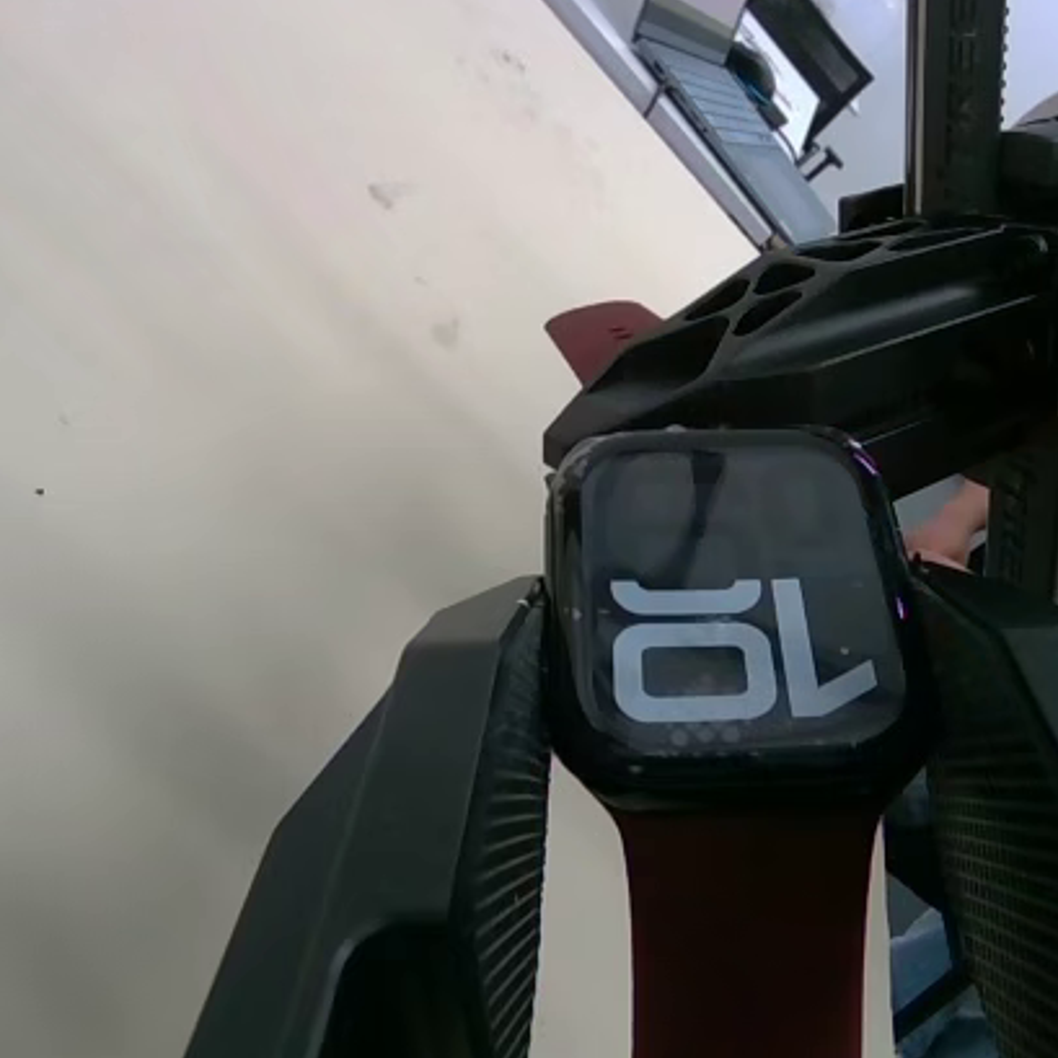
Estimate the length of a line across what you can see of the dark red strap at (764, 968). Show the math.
Real size ≈ 2.0 cm
Endpoints: (635, 968), (862, 968)
Apparent size = 862 − 635 = 227 px
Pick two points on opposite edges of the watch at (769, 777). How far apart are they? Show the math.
Real size ≈ 2.7 cm
Endpoints: (580, 777), (909, 777)
Apparent size = 909 − 580 = 329 px
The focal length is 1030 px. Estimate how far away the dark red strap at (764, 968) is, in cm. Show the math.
Depth = focal length × real size / apparent size = 1030 × 2.0 / 227 = 9.1 cm
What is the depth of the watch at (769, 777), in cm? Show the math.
Depth = focal length × real size / apparent size = 1030 × 2.7 / 329 = 8.5 cm
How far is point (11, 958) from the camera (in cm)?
14.4
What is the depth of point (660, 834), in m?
0.088
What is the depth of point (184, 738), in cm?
18.2
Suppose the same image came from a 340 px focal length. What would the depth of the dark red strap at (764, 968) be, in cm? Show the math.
Depth = focal length × real size / apparent size = 340 × 2.0 / 227 = 3.0 cm
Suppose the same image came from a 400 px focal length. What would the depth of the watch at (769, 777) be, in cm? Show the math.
Depth = focal length × real size / apparent size = 400 × 2.7 / 329 = 3.3 cm
